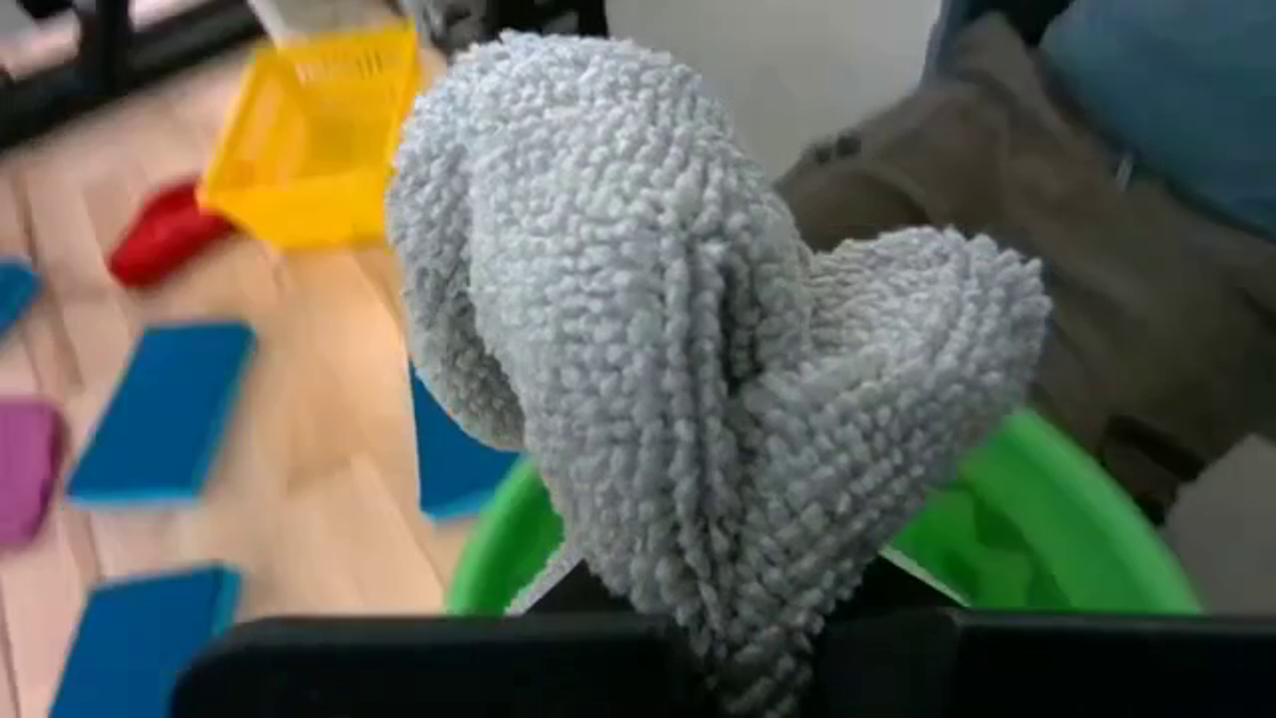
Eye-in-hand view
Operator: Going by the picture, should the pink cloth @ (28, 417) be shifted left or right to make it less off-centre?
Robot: right
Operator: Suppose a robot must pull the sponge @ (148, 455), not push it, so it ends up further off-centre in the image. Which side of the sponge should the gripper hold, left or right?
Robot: left
